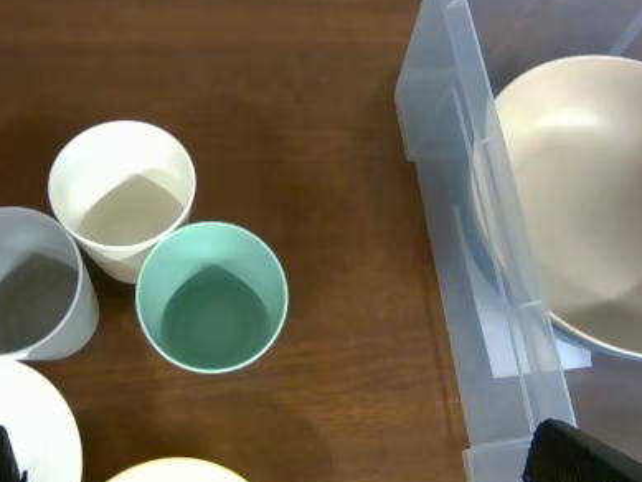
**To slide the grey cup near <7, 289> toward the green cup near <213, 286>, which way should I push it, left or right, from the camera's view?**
Right.

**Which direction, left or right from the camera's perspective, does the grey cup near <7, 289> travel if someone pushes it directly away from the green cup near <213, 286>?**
Left.

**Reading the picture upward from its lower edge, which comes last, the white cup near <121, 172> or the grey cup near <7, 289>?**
The white cup.

